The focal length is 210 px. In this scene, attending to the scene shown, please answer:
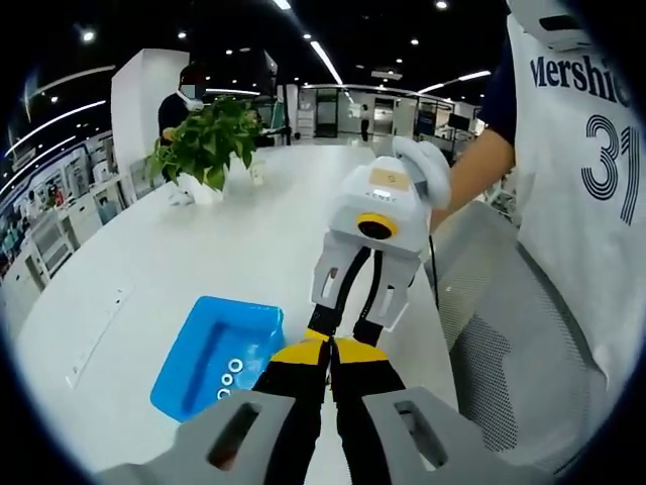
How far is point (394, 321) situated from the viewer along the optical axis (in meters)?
0.16

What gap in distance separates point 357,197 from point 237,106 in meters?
0.63

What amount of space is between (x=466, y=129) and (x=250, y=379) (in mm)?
5497

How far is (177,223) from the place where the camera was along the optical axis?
0.52 m

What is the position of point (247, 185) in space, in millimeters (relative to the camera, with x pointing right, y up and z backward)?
(-308, 228, -775)

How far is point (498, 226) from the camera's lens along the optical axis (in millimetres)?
257

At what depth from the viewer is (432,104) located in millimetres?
4568

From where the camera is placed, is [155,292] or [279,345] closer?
[279,345]

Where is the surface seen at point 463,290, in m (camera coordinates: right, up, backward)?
(0.227, -0.077, -0.294)

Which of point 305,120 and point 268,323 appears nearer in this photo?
point 268,323

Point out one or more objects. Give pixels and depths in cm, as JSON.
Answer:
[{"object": "potted plant", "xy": [206, 141], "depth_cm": 44.9}]

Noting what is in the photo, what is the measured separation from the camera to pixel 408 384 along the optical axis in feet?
0.65

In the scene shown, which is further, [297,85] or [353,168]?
[297,85]

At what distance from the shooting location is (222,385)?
0.19 m

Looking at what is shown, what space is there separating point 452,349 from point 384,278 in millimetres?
216

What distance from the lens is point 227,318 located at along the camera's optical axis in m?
0.26

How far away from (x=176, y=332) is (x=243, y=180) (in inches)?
28.78

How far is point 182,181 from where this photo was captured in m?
0.58
